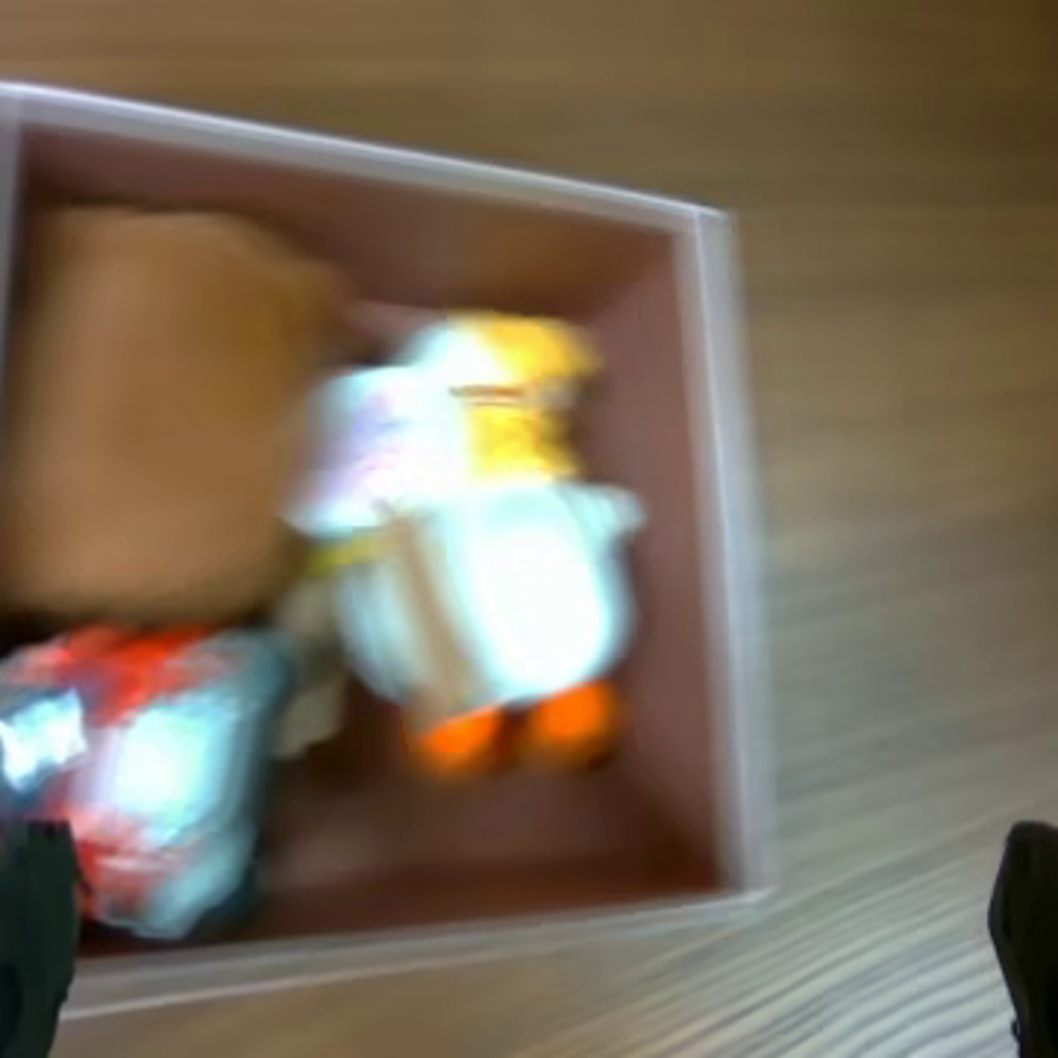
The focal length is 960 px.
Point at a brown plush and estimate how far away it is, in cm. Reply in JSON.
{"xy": [171, 354], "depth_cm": 21.2}
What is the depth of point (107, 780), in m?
0.208
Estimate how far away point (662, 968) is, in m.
0.322
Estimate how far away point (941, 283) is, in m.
0.425
